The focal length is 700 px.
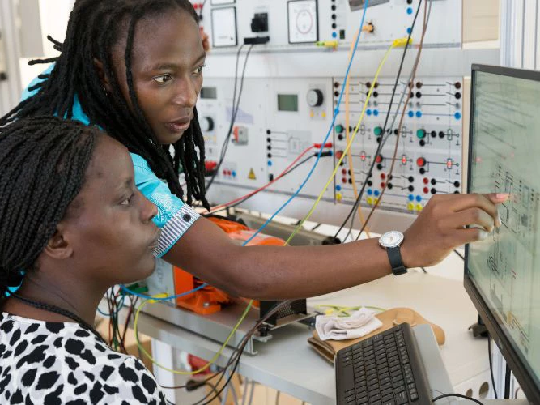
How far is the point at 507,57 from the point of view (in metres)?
1.41

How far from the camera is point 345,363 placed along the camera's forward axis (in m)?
1.36

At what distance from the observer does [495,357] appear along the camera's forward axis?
4.77 ft

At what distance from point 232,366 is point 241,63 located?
104 cm

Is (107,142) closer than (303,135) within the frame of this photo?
Yes

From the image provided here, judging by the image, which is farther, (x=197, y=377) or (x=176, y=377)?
(x=197, y=377)

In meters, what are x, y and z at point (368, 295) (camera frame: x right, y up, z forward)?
(0.26, -0.25, 1.88)

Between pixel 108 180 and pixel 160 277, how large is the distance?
79 cm

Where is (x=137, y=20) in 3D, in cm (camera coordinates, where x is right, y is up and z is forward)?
(-25, 34, 131)

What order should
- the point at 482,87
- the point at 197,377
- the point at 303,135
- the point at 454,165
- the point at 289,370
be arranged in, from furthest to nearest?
the point at 197,377 → the point at 303,135 → the point at 454,165 → the point at 289,370 → the point at 482,87

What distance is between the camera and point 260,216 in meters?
2.27

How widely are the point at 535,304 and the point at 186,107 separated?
0.77 metres

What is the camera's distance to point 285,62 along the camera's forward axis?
2088 millimetres

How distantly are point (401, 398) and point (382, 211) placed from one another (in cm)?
86

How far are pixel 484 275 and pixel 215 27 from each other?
136 cm

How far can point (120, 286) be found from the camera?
72.5 inches

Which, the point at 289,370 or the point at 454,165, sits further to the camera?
the point at 454,165

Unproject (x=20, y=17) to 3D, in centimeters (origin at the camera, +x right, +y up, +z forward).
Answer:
(-110, 82, 312)

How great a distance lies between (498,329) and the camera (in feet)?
3.69

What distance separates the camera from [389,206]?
1917mm

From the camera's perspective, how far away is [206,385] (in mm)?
2623

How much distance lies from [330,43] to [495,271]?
98 centimetres

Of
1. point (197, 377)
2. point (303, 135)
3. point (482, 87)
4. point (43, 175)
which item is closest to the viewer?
point (43, 175)
